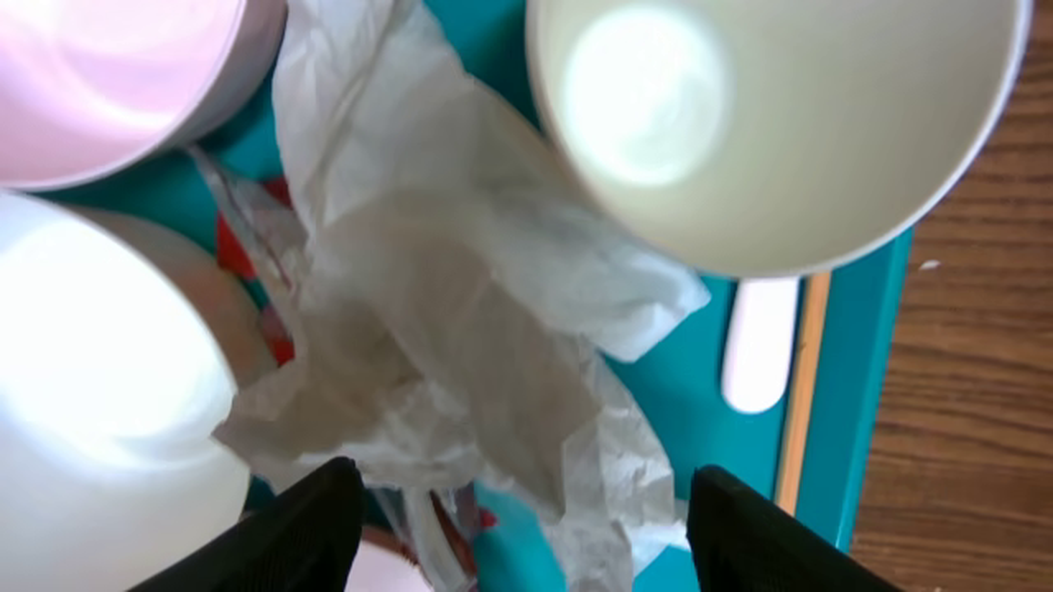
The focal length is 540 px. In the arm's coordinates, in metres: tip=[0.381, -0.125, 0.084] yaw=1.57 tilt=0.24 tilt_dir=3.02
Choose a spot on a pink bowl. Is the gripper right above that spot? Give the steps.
Pink bowl: at (129, 73)
Going straight down, the gripper lands at: (520, 420)
Error right in the picture ≈ -0.115 m
Error up in the picture ≈ 0.084 m
Picture right, in the arm's axes = (cos(yaw), sin(yaw)) = (cos(1.57), sin(1.57)) = (0.001, 1.000)
Picture up, in the arm's axes = (-sin(yaw), cos(yaw)) = (-1.000, 0.001)
Move = error right × picture right + error up × picture up = -0.115 × (0.001, 1.000) + 0.084 × (-1.000, 0.001) = (-0.084, -0.115) m
New position = tip + move = (0.381, -0.125) + (-0.084, -0.115) = (0.297, -0.240) m
Distance to move = √((-0.084)² + (-0.115)²) = 0.142 m
Lined up (within 0.02 m)? 0.142 ≥ 0.02, so no
